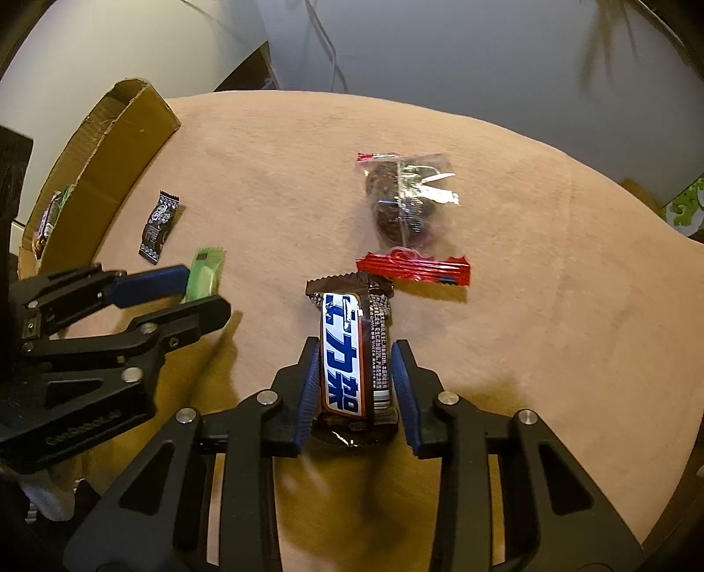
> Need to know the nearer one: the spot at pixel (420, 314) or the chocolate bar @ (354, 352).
The chocolate bar @ (354, 352) is nearer the lens.
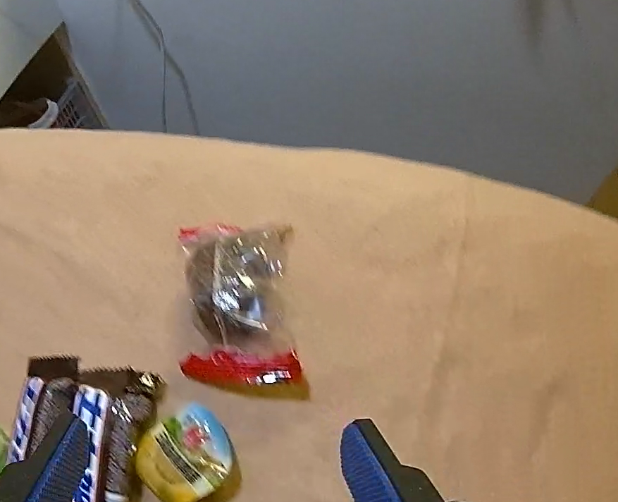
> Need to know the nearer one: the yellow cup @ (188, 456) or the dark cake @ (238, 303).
The yellow cup is nearer the lens.
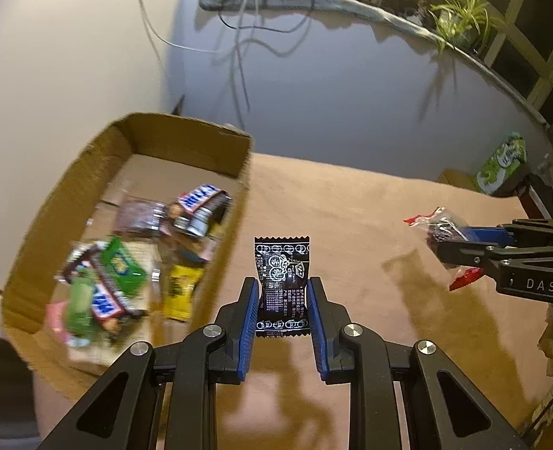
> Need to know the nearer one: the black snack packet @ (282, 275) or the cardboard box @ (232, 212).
The black snack packet is nearer the lens.
